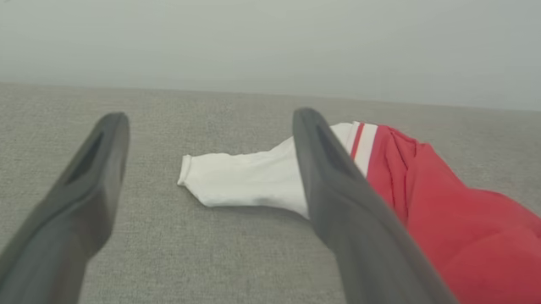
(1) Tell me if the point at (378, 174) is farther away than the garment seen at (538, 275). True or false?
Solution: true
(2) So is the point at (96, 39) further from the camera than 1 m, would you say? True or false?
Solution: false
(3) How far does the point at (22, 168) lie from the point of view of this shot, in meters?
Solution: The estimated depth of the point at (22, 168) from the camera is 0.303 m.
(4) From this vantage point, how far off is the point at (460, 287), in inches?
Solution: Seen from the camera, the point at (460, 287) lies at a depth of 8.9 in.
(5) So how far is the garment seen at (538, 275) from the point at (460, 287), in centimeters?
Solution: The segment joining the garment seen at (538, 275) and the point at (460, 287) has a length of 3.5 cm.
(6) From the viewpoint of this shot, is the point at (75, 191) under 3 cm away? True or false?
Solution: false
